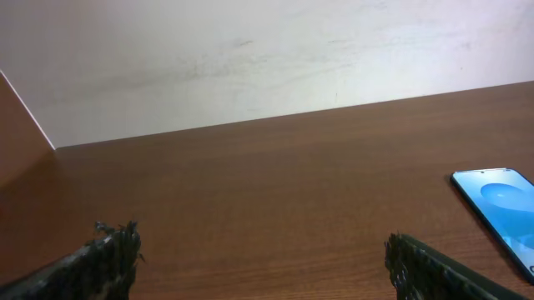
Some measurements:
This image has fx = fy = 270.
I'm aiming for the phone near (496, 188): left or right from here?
right
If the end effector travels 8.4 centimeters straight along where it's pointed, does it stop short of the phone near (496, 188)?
yes
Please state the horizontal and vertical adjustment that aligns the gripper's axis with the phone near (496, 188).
27.4 centimeters to the right / 11.0 centimeters down
